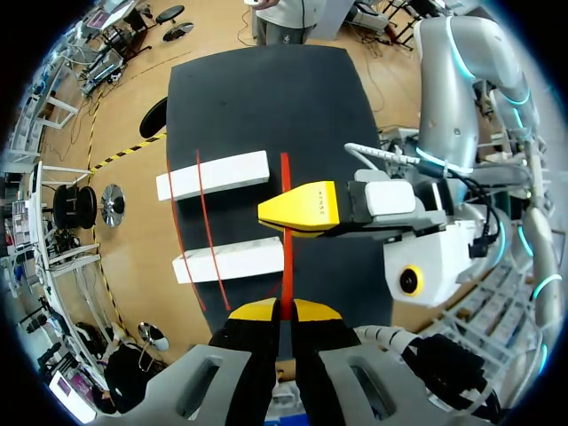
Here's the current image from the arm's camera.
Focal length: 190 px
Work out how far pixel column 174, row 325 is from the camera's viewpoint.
4.2 ft
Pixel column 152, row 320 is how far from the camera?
4.1 ft
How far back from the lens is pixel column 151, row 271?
4.0 ft
